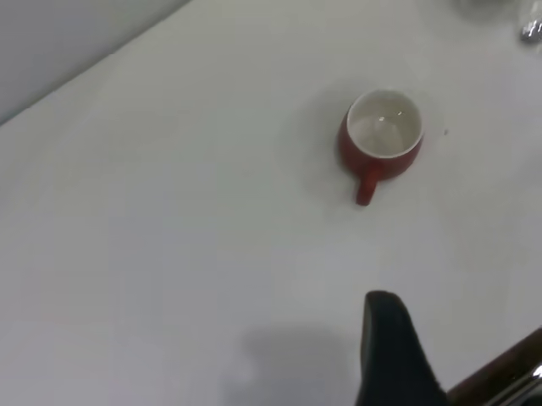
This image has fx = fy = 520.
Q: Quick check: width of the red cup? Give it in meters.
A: 0.099 metres
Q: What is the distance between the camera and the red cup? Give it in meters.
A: 0.606 metres
